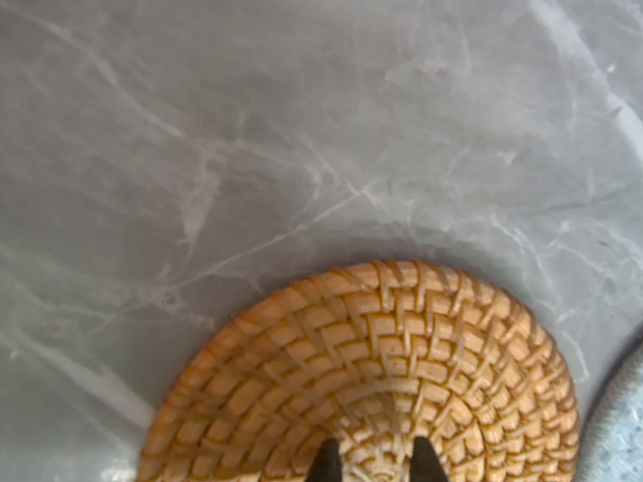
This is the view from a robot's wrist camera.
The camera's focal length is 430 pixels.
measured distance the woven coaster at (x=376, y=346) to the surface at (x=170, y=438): 4.6 cm.
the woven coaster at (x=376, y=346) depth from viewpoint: 9.6 cm.
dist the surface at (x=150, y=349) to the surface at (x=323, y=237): 4.1 cm.
